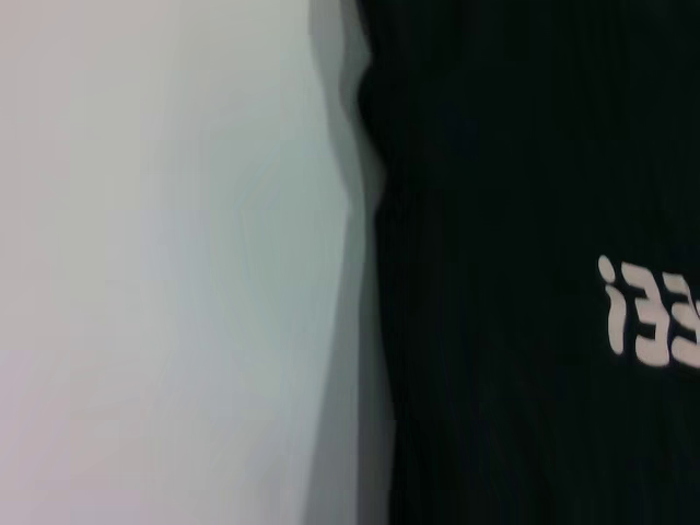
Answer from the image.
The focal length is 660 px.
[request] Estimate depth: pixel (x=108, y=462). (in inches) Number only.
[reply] 6.4
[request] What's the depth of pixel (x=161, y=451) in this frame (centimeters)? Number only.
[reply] 17.2
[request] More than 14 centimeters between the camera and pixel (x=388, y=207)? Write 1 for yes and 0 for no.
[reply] 1
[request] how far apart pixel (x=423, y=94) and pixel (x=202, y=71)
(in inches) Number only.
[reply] 3.8
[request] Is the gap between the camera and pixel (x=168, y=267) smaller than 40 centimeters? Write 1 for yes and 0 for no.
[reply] 1
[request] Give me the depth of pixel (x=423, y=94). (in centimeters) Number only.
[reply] 27.2
